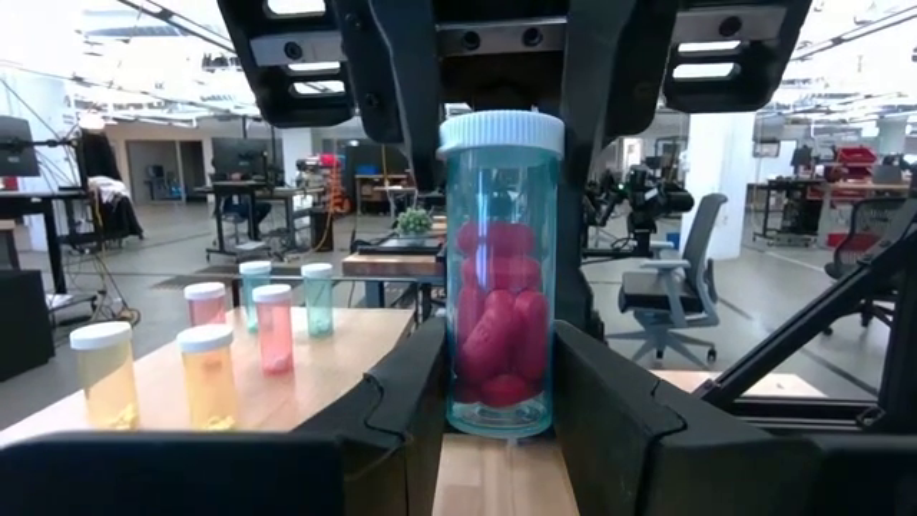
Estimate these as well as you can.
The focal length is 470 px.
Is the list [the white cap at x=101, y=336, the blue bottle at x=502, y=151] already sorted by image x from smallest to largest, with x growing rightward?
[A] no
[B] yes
[B]
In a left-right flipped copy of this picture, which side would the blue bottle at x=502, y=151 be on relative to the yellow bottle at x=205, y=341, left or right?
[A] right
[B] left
[B]
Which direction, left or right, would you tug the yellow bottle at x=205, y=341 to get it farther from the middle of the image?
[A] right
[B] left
[B]
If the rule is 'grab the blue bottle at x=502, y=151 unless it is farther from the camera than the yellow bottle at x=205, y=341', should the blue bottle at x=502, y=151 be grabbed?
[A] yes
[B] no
[A]
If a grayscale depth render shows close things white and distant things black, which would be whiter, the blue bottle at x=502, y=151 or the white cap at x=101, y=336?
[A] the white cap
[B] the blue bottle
[B]
